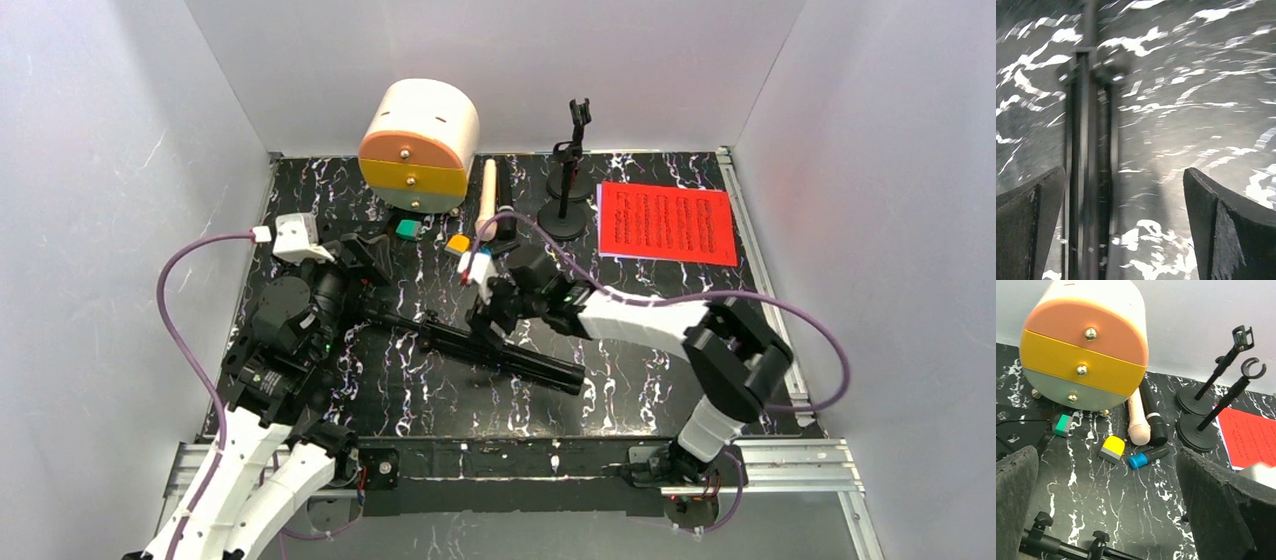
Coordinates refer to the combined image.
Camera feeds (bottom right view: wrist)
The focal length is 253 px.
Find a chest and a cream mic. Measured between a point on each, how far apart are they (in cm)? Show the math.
Chest: pixel (1083, 350), depth ≈ 42.0 cm
Cream mic: pixel (1138, 420), depth ≈ 55.7 cm
Difference across the image ≈ 15.6 cm
Depth difference = 55.7 - 42.0 = 13.7 cm
Total distance = √(difference across the image² + depth difference²) = √(15.6² + 13.7²) = 20.8 cm
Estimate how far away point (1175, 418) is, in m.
0.66
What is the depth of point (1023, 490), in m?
0.13
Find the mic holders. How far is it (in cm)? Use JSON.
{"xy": [1196, 433], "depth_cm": 62.5}
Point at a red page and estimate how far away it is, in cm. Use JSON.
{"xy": [1267, 443], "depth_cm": 71.3}
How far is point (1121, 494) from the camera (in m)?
0.48
